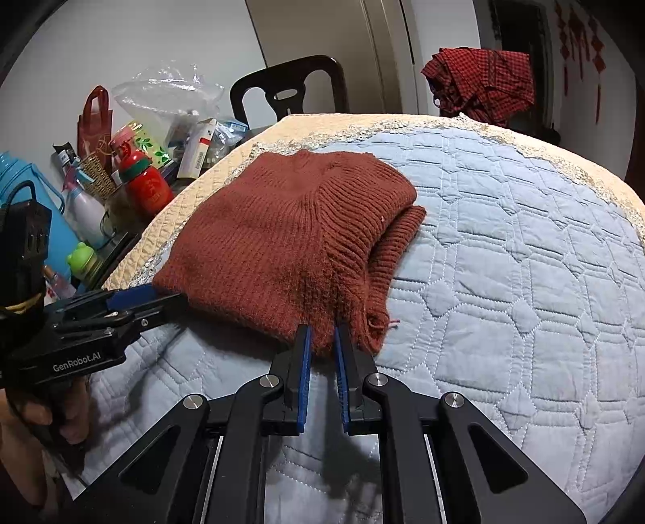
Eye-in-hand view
### Need depth of the spot at [279, 226] from the camera. Use cm.
Roughly 16.2 centimetres.

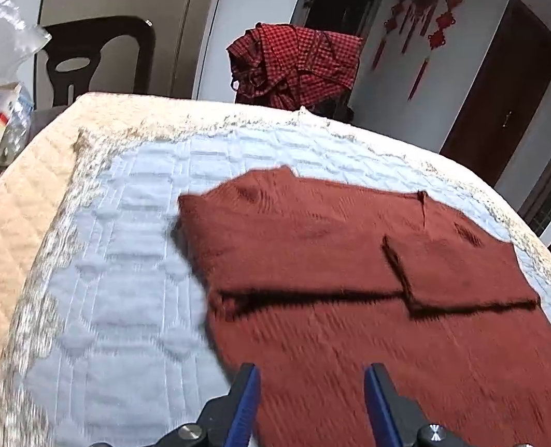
### Need depth of the spot at [172, 331] from the camera. Use cm.
Roughly 17.1 centimetres.

